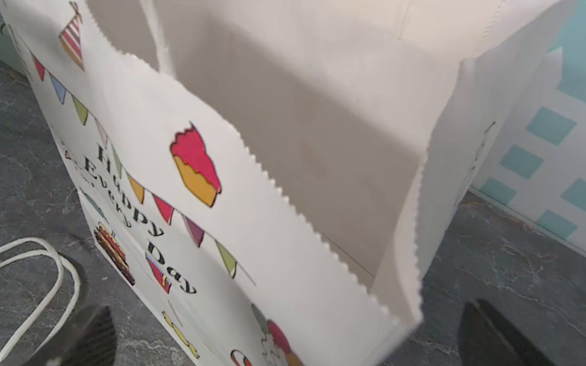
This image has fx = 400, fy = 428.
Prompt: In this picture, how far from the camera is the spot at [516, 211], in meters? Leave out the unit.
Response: 0.447

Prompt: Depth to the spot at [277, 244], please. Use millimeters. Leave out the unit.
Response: 105

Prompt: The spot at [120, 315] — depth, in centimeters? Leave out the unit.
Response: 32.6

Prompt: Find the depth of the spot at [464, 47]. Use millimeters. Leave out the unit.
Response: 177

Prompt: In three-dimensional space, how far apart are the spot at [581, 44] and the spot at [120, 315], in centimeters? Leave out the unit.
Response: 41.3

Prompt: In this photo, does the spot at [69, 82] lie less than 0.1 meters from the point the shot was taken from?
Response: no

